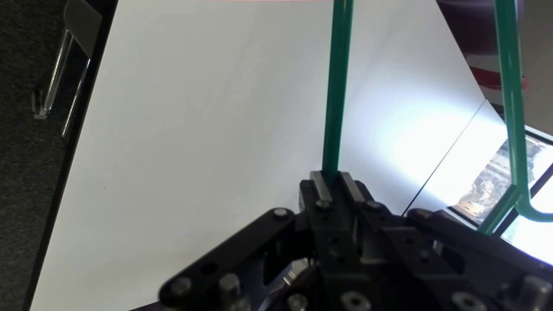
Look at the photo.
I wonder if point (388,185) is further away from the camera than point (131,282).
A: Yes
B: No
A: Yes
Farther one, point (531,112) or point (229,93)?
A: point (229,93)
B: point (531,112)
B: point (531,112)
Which of point (166,52) and point (269,188) is at the greater distance from the camera?
A: point (166,52)
B: point (269,188)
B: point (269,188)
From the camera, how far is point (119,30)?
A: 51.4 inches
B: 24.0 inches
C: 5.2 inches
D: 11.2 inches
D: 11.2 inches
Between point (119,30) and point (166,52), how far is it?
A: 2.0 inches
B: 3.4 inches
A: 2.0 inches
distance from point (229,93) to point (131,282)?
A: 14.1 inches
B: 20.4 inches
C: 9.8 inches
A: 14.1 inches
